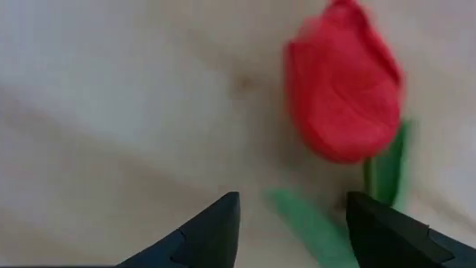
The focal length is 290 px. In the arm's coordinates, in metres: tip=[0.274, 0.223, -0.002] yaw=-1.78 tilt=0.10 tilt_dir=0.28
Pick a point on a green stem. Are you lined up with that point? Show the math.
Green stem: pixel (328, 249)
Going straight down, the gripper lands at: (300, 196)
Error right in the picture ~ 0.013 m
Error up in the picture ~ -0.025 m
Picture right, in the arm's axes = (cos(yaw), sin(yaw)) = (cos(-1.78), sin(-1.78)) = (-0.208, -0.978)
Picture up, in the arm's axes = (-sin(yaw), cos(yaw)) = (0.978, -0.208)
Move = error right * picture right + error up * picture up = 0.013 * (-0.208, -0.978) + (-0.025) * (0.978, -0.208) = (-0.027, -0.008) m
Goal = tip + move = (0.274, 0.223) + (-0.027, -0.008) = (0.247, 0.215) m
Distance to move = sqrt((-0.027)**2 + (-0.008)**2) = 0.028 m
Lined up (within 0.02 m)? 0.028 >= 0.02, so no
